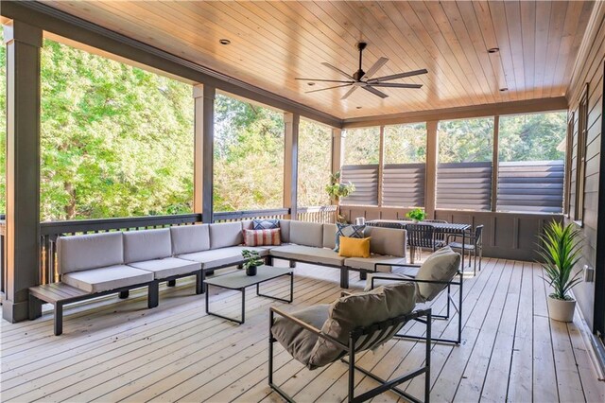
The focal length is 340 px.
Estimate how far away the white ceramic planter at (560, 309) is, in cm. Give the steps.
Opposite edges: (547, 304), (575, 304)
True size ≈ 30.7 cm
Apparent size = 575 − 547 = 28 px
Distance from the camera = focal length × true size ÷ apparent size = 340 × 30.7 ÷ 28 = 372.8 cm
